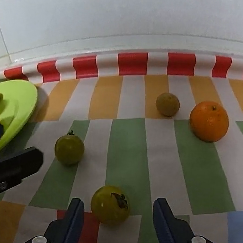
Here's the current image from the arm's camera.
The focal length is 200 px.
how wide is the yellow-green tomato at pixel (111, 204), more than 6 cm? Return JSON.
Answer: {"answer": false}
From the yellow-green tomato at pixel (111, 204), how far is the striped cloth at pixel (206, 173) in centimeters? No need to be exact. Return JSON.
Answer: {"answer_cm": 9}
